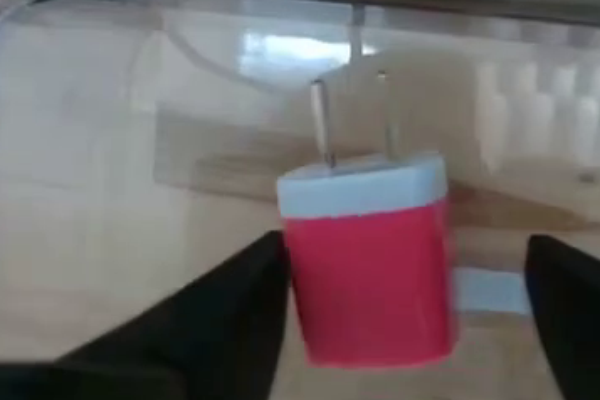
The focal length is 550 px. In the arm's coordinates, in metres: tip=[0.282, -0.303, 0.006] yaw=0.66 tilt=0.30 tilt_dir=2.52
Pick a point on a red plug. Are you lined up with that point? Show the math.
Red plug: at (370, 257)
Spot straight below the gripper: (410, 256)
Error right in the image ~ -0.007 m
Error up in the image ~ 0.003 m
Image right, in the arm's axes = (cos(yaw), sin(yaw)) = (cos(0.66), sin(0.66)) = (0.790, 0.613)
Image up, in the arm's axes = (-sin(yaw), cos(yaw)) = (-0.613, 0.790)
Move = error right * image right + error up * image up = -0.007 * (0.790, 0.613) + 0.003 * (-0.613, 0.790) = (-0.007, -0.002) m
Target = tip + move = (0.282, -0.303) + (-0.007, -0.002) = (0.275, -0.305) m
Distance to move = sqrt((-0.007)**2 + (-0.002)**2) = 0.007 m
Lined up (within 0.02 m)? 0.007 < 0.02, so yes
